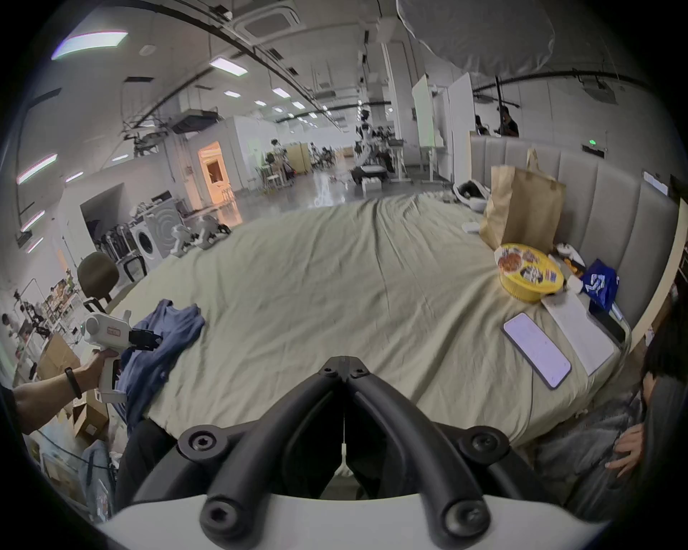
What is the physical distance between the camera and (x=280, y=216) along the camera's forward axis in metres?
1.087

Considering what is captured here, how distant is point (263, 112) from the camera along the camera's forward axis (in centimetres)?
544.4

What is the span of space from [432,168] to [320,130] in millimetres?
4601

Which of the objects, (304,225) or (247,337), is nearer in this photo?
(247,337)

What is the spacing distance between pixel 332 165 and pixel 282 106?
302.4cm

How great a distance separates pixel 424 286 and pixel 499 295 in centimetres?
17.6

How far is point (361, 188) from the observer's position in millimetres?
3682

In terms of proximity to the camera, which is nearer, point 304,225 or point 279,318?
point 279,318

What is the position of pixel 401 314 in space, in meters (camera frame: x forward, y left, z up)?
(0.378, -0.110, -0.075)

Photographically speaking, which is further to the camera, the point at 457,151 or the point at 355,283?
the point at 457,151

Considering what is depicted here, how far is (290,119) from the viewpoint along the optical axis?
223.62 inches

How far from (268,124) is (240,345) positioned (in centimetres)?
823.3

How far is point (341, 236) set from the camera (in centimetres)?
70.5

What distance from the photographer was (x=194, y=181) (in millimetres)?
5689

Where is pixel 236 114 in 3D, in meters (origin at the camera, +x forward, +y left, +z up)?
(5.059, 3.816, 5.684)

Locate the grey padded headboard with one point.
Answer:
(603,208)

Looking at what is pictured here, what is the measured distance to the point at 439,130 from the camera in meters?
2.962

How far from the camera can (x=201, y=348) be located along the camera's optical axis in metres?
0.360
